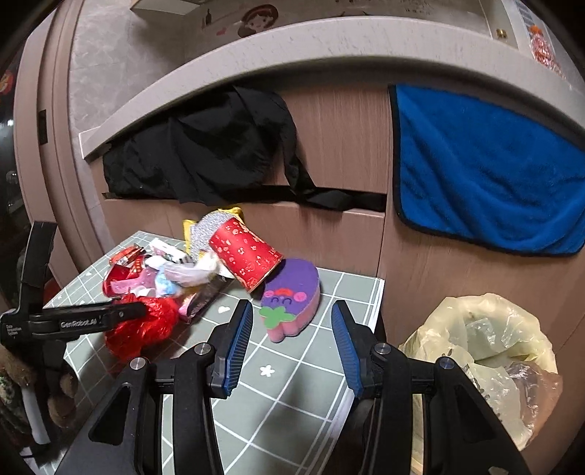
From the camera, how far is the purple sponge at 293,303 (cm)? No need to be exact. 24 cm
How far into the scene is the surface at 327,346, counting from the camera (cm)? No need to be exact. 22 cm
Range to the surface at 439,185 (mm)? 197 mm
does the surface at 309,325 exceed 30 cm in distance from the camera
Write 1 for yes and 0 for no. 0
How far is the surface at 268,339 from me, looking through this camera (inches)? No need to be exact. 9 in
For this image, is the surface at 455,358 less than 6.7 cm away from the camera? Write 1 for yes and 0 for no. 0
